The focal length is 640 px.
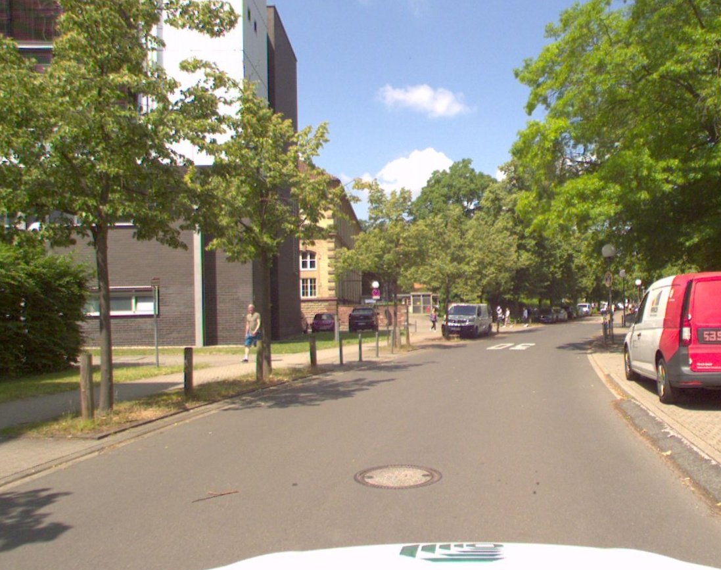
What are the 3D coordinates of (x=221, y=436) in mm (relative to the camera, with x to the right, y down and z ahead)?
(-1601, 1808, 7936)

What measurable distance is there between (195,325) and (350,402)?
1893cm

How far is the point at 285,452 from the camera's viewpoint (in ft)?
22.0

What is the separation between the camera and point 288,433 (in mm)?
7807

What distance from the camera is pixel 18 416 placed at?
10.2 m

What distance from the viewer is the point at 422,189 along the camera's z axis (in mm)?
70371

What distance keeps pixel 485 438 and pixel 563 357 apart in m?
12.7

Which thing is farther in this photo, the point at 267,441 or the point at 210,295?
the point at 210,295

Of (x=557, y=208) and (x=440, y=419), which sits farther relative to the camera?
(x=557, y=208)

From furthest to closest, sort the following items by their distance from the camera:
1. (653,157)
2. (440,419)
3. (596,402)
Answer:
(653,157)
(596,402)
(440,419)

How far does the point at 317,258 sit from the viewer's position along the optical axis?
56352 millimetres

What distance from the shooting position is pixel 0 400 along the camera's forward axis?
39.0ft

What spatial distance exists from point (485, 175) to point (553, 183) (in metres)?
46.5

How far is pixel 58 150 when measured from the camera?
961 centimetres

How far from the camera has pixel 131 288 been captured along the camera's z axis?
94.6 feet

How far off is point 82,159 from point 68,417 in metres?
4.34

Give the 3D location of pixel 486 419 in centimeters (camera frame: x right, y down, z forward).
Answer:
(168, 173, 809)

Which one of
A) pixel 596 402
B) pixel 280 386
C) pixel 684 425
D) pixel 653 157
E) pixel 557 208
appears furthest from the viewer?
pixel 653 157

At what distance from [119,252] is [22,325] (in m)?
13.5

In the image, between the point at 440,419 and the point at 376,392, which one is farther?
the point at 376,392

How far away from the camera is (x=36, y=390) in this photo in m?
13.1

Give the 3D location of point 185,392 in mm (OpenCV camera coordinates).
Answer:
(-3110, 1965, 12263)

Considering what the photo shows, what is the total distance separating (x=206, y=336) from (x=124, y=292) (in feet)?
13.2
